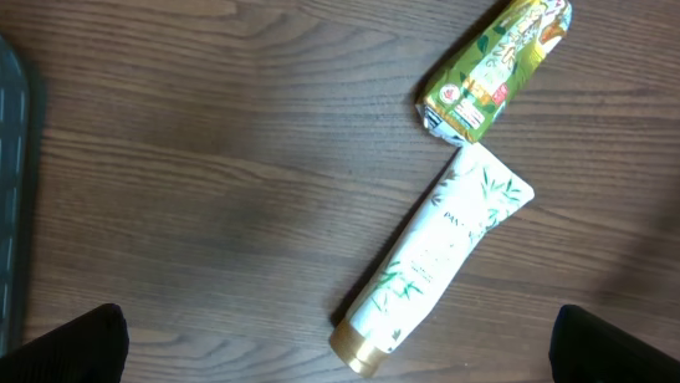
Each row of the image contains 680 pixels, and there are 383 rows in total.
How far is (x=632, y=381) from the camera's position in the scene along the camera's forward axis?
67 mm

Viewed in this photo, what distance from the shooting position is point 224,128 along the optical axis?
33.1 centimetres

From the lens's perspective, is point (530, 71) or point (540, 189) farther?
point (540, 189)

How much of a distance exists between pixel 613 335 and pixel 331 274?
0.964 ft

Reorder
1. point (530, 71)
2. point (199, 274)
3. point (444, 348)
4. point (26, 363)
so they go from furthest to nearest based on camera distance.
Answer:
point (444, 348) → point (199, 274) → point (530, 71) → point (26, 363)

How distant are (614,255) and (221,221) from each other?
366 millimetres

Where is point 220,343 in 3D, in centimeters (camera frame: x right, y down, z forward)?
(-10.8, 13.7, 36.2)

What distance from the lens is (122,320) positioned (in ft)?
0.32

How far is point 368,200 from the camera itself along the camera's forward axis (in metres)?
0.35

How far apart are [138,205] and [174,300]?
0.09m

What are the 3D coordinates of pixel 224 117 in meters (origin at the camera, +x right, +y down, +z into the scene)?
(-0.095, -0.061, 0.329)

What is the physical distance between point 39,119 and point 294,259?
0.775ft

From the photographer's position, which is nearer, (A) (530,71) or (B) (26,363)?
(B) (26,363)

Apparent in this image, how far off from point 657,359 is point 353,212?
288 mm

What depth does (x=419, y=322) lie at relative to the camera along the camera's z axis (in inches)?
13.53

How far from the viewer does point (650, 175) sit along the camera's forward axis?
375mm

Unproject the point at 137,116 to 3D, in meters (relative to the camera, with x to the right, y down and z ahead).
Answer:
(-0.165, -0.061, 0.323)

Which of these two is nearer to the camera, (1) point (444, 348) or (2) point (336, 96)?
(2) point (336, 96)

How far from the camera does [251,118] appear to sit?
0.33 metres

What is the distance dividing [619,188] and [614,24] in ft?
0.48

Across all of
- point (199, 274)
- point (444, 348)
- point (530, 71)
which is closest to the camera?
point (530, 71)

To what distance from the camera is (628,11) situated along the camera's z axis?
34.8 centimetres

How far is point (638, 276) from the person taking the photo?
39.1 cm
